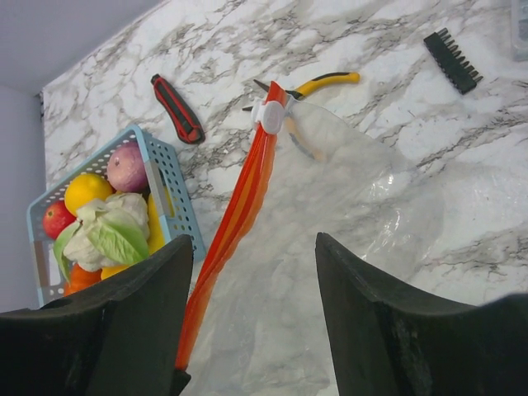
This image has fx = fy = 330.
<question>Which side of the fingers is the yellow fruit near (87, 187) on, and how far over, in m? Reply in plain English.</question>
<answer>To line the gripper up with the yellow fruit near (87, 187), it needs to move 0.258 metres to the left.</answer>
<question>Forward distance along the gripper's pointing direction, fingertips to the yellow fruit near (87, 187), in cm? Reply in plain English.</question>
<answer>Looking down the gripper's axis, the fingertips are behind the yellow fruit near (87, 187) by 24.2 centimetres.</answer>
